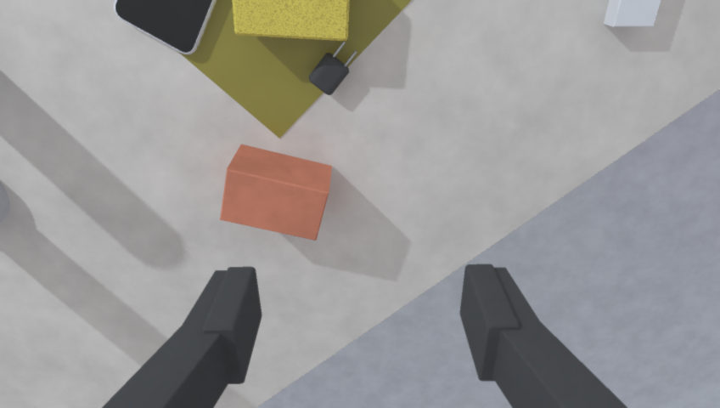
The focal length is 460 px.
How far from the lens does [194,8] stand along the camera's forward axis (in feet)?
1.259

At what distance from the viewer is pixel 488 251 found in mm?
1359

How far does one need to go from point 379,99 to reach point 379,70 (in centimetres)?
2.8

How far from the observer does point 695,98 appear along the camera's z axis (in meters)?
0.433

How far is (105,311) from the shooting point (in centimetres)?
55.9

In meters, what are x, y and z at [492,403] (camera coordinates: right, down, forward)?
(0.491, 0.735, 1.697)

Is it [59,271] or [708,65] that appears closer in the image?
[708,65]

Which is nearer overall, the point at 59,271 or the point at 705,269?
the point at 59,271

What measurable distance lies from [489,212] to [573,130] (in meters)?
0.115

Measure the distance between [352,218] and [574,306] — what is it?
123.3cm

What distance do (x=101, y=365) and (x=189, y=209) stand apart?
286mm

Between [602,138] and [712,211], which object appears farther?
[712,211]

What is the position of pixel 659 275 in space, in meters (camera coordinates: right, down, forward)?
(0.917, 0.220, 1.409)

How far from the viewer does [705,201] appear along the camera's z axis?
128.2cm

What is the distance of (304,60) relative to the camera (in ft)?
1.356

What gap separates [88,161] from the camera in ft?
1.513

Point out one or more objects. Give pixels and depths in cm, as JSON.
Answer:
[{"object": "plug", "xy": [329, 72], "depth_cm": 40.3}, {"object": "block", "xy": [275, 192], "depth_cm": 41.3}]

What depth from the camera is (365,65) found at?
417mm
